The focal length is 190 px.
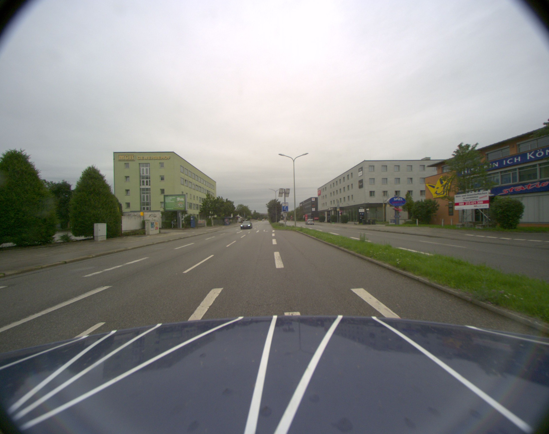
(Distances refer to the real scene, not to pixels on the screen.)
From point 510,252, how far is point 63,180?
174 ft

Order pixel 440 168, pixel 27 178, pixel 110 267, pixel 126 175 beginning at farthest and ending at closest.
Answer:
pixel 126 175, pixel 440 168, pixel 27 178, pixel 110 267

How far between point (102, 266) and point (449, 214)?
38.7 m

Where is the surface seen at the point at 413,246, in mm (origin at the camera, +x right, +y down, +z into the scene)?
(7796, 1570, 10900)

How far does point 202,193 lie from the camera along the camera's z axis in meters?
69.0

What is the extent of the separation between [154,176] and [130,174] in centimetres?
595

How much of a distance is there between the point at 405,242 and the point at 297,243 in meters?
7.28

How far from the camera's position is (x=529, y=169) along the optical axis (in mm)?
19673

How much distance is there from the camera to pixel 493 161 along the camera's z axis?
22.6 metres

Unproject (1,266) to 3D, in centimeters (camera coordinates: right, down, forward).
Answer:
(-1124, 194, 790)

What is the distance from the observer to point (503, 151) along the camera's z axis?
23448 millimetres

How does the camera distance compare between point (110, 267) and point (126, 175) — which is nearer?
point (110, 267)

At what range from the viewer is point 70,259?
9430 millimetres

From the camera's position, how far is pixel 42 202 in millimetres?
11936

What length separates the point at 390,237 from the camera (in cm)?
1682

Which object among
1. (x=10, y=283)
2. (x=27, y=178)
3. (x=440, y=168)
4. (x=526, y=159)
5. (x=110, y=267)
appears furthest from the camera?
(x=440, y=168)

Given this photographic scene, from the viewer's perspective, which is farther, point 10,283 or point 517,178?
point 517,178

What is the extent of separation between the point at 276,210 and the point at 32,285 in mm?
58141

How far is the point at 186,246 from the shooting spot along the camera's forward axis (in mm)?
13578

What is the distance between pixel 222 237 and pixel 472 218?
105 ft

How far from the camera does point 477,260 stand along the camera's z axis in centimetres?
742

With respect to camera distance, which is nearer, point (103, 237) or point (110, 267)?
point (110, 267)

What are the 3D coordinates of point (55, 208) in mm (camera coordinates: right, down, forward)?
(-14692, -728, 12876)
